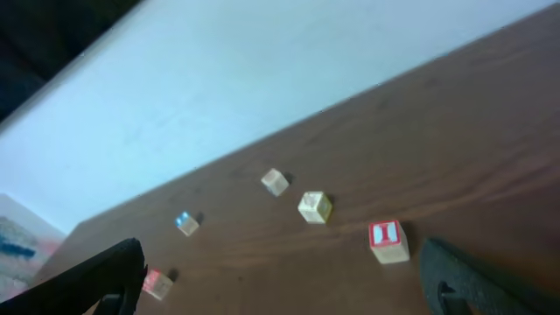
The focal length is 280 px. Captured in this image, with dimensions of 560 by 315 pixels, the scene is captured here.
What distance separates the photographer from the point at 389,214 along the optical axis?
33.2 cm

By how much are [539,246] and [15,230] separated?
1411 mm

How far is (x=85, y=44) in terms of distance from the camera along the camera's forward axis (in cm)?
65.7

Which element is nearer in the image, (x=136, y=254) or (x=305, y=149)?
(x=136, y=254)

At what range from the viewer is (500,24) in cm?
50.1

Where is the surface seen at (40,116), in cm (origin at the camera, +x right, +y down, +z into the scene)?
(-65.0, -10.8, 77.2)

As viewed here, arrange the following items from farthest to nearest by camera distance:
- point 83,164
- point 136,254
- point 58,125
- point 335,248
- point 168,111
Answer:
point 83,164
point 58,125
point 168,111
point 335,248
point 136,254

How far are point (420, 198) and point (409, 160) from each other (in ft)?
0.23

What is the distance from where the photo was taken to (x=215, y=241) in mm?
474

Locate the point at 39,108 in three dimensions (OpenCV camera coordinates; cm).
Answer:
(-64.0, -13.0, 75.7)

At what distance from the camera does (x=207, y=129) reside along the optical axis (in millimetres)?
718

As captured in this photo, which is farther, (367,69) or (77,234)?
(77,234)

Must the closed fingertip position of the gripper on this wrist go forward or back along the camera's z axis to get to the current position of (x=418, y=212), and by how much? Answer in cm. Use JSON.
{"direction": "forward", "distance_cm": 22.0}

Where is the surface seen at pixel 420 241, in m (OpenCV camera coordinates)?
(0.146, 0.088, 0.289)

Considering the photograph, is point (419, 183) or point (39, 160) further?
point (39, 160)

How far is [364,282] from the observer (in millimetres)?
288

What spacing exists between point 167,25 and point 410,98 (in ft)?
1.63

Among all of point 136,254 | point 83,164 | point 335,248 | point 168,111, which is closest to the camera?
point 136,254

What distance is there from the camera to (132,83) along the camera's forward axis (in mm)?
675

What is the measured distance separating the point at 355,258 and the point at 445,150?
18.1 centimetres

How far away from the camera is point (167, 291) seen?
0.44 metres

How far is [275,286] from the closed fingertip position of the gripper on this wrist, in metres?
0.28

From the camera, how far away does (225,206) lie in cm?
54.4

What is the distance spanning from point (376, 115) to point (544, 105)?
0.720 ft

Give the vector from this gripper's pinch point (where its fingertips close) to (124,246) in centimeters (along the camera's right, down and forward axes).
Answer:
(-4.5, -0.8, -1.1)

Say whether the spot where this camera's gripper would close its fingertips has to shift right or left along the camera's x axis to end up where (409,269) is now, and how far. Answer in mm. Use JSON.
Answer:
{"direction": "right", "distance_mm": 129}

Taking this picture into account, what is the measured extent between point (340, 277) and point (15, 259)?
48.04 inches
